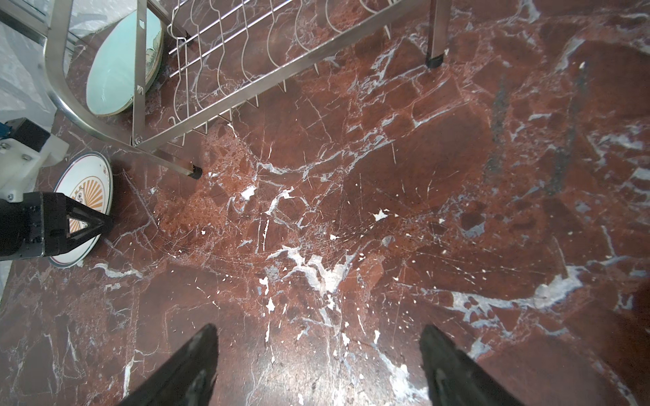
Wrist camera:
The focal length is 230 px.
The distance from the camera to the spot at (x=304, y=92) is 28.0 centimetres.
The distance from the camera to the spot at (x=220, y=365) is 24.6 centimetres.
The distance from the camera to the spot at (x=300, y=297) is 23.0 centimetres.
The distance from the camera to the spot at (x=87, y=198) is 38.8 centimetres.
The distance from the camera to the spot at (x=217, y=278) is 27.0 centimetres.
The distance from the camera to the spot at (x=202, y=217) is 29.7 centimetres.
